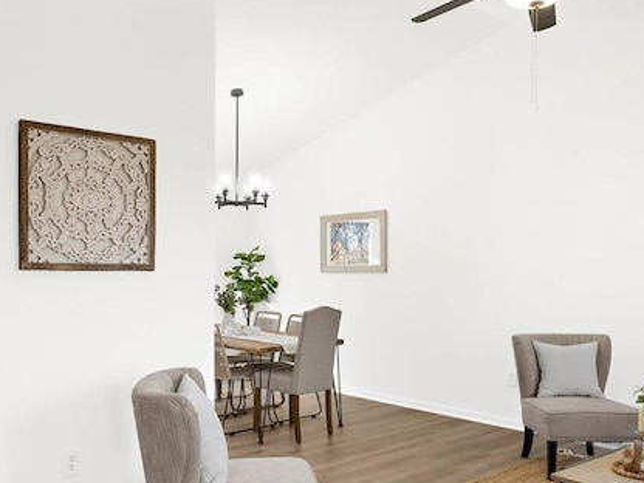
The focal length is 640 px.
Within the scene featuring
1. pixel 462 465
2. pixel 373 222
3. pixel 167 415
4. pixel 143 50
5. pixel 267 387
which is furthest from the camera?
pixel 373 222

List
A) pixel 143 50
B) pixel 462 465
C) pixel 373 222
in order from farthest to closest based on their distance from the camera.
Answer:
pixel 373 222 → pixel 462 465 → pixel 143 50

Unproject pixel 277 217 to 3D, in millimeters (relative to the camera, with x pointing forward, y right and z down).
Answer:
(7604, -533, -282)

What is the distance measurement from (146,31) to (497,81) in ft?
10.9

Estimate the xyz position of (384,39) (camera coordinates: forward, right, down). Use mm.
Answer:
(5292, 500, -1632)

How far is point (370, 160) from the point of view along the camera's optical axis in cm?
649

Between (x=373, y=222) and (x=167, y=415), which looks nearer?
(x=167, y=415)

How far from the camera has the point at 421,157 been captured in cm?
603

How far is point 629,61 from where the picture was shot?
15.6 feet

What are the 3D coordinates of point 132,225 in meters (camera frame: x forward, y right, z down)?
(3.00, -0.91, -0.08)

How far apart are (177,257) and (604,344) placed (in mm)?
3038

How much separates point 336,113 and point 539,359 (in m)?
3.26

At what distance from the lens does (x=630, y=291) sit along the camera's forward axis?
15.3 ft

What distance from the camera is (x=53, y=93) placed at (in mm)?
2789

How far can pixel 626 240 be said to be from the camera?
4.71 metres

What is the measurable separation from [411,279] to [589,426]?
2382 mm

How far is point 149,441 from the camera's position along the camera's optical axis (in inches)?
90.5

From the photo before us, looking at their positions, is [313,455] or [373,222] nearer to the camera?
[313,455]

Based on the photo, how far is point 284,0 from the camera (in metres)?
4.49

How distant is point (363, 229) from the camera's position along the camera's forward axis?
653 cm

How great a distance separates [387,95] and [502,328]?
2.48m

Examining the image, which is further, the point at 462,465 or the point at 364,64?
the point at 364,64

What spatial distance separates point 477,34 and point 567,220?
171 centimetres
